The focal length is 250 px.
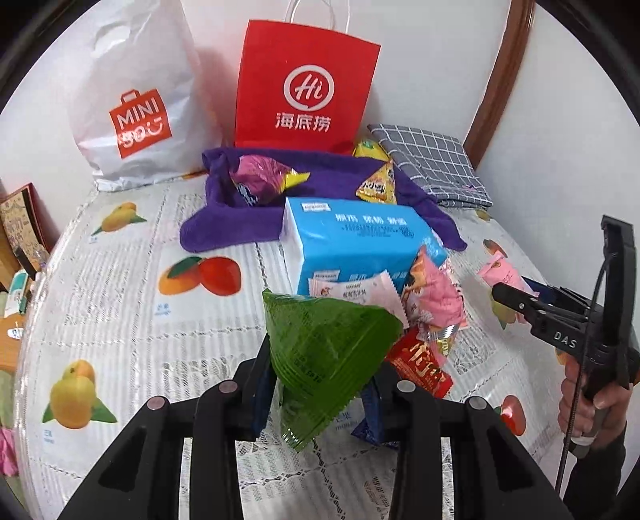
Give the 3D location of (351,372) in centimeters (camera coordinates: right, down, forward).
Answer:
(1.1, 2.7, 6.7)

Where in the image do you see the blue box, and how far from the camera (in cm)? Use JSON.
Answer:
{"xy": [360, 240], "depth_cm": 20.3}

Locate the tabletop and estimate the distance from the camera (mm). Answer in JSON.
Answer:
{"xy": [120, 312], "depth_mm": 170}

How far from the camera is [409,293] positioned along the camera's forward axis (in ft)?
0.698

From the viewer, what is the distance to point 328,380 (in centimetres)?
7.0

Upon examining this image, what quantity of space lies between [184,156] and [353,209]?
0.930 ft

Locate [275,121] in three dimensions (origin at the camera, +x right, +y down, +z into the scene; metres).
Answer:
(-0.067, -0.262, 0.349)

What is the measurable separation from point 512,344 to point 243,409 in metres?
0.318

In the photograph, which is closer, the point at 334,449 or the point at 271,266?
the point at 334,449

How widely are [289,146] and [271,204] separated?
16.0 cm

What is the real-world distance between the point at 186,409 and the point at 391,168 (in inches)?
15.88

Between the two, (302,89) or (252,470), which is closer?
(252,470)

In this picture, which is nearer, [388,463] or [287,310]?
[287,310]

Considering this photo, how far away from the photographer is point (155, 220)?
0.259 metres

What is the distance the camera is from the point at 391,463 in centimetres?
13.4

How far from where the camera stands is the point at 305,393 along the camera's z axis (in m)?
0.074

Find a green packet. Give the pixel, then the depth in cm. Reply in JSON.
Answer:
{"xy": [332, 344], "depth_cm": 7.0}

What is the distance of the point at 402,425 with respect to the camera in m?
0.060

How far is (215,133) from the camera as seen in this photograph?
0.336m

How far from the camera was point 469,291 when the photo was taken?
11.09 inches
